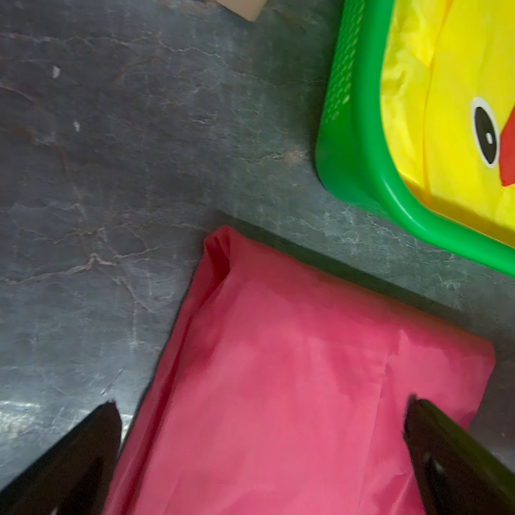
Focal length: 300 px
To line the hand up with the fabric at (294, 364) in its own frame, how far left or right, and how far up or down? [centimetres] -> To line the gripper up with the fabric at (294, 364) in its own frame, it should move 1.9 cm to the right and 5.2 cm down.
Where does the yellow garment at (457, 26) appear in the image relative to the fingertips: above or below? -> The yellow garment at (457, 26) appears above the fingertips in the image.
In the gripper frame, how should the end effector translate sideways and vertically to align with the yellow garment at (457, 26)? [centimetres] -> The gripper should go 14.6 cm to the right and 12.6 cm up.
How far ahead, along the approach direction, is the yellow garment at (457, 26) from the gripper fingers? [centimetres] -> 20.8 cm more.
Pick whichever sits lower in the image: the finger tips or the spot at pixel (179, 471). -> In the image, the spot at pixel (179, 471) appears lower than the finger tips.
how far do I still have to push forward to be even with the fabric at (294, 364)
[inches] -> 2.7 in or so.
